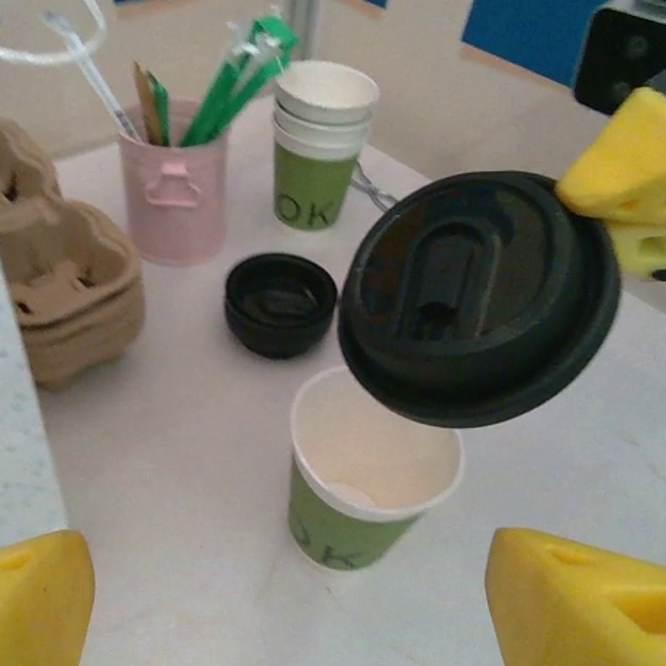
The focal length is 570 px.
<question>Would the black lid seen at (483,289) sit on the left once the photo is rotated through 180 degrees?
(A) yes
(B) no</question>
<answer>A</answer>
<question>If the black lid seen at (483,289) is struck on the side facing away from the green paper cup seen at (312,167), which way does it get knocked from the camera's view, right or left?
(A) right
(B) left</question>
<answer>B</answer>
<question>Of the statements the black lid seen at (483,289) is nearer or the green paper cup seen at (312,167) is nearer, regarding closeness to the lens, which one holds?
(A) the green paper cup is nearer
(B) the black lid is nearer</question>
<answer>B</answer>
